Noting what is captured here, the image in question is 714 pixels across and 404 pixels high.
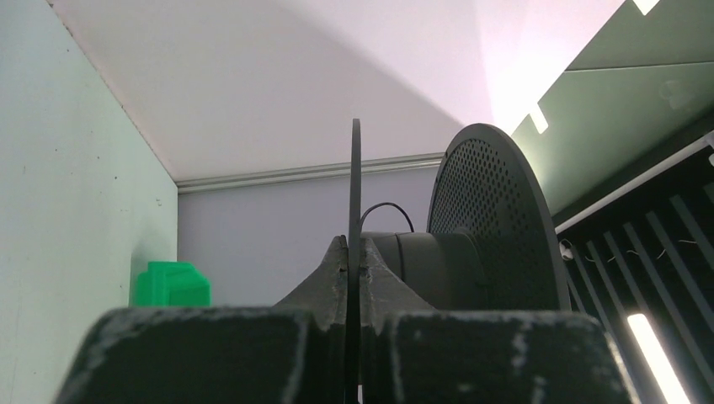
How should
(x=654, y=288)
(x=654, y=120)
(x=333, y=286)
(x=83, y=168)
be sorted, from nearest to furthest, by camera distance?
1. (x=333, y=286)
2. (x=83, y=168)
3. (x=654, y=120)
4. (x=654, y=288)

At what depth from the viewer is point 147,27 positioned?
0.544 meters

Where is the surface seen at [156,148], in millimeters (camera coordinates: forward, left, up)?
(801, 453, 120)

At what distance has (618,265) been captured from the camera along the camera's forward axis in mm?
2129

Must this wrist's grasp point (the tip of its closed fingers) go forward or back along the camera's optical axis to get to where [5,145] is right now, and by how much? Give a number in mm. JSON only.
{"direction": "forward", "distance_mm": 205}

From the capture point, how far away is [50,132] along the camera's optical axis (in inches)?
16.64

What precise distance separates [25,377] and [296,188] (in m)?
0.708

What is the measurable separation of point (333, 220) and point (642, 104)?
1.506 m

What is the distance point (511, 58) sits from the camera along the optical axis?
769 mm

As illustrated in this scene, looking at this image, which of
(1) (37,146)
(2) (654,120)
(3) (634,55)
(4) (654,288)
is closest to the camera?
(1) (37,146)

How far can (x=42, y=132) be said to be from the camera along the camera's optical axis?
0.411 metres

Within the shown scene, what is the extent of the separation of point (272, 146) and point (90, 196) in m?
0.442

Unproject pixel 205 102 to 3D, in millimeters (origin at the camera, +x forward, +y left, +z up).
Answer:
(707, 302, 196)

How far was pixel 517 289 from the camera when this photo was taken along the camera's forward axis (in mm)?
136

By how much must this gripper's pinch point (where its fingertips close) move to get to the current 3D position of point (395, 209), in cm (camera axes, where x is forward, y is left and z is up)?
(86.7, -10.1, 0.0)

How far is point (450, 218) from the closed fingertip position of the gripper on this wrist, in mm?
80

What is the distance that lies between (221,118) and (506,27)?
1.950ft

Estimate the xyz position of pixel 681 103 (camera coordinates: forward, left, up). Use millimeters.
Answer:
(1608, -1443, 441)

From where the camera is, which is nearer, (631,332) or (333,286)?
(333,286)

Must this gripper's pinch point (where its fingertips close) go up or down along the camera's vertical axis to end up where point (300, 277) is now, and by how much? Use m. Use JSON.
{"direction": "down", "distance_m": 0.168}

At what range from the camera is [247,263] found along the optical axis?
897mm

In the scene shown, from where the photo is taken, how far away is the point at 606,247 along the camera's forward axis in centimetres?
220.1

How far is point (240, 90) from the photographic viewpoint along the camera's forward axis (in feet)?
2.294

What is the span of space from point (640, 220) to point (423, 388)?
250.9cm

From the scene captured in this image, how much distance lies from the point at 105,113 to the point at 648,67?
1.809m

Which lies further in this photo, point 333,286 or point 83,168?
point 83,168

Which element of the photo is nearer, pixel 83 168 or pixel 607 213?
pixel 83 168
